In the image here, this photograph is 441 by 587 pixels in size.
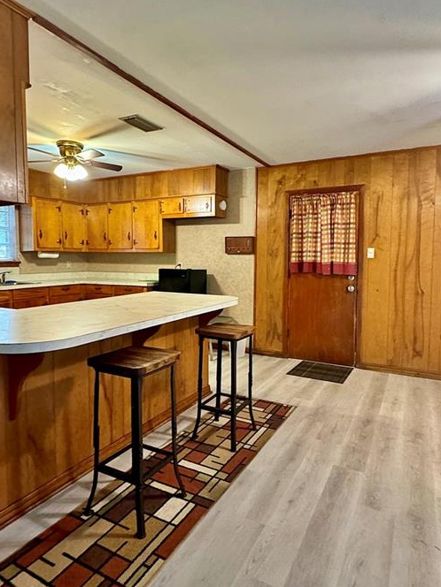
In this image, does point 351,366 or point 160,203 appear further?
point 160,203

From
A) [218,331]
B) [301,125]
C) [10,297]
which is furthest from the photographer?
[10,297]

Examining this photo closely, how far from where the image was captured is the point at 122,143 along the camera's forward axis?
13.0 ft

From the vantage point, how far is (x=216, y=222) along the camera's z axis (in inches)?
205

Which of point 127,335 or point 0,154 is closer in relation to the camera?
point 0,154

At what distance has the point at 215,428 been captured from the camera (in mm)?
2859

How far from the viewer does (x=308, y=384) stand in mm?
3834

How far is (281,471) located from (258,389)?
55.1 inches

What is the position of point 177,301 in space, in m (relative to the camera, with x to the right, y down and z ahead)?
(-0.32, 0.05, 2.77)

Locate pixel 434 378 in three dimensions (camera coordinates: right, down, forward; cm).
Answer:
(236, 94, 398)

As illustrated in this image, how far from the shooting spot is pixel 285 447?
2.57 m

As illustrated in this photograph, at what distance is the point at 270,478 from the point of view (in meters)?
2.22

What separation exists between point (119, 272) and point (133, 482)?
192 inches

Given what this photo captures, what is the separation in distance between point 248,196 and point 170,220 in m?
1.29

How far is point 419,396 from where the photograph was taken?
11.5ft

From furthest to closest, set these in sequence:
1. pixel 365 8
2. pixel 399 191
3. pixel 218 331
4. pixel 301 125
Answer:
pixel 399 191
pixel 301 125
pixel 218 331
pixel 365 8

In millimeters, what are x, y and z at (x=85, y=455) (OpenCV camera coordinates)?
(-826, 993, 2288)

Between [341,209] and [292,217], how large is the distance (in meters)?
0.63

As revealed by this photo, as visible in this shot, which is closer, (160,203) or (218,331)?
(218,331)

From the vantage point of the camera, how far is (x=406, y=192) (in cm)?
395

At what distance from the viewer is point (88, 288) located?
6.00m

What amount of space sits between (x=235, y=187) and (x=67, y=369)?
3631 millimetres

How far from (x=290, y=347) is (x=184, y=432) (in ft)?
7.71
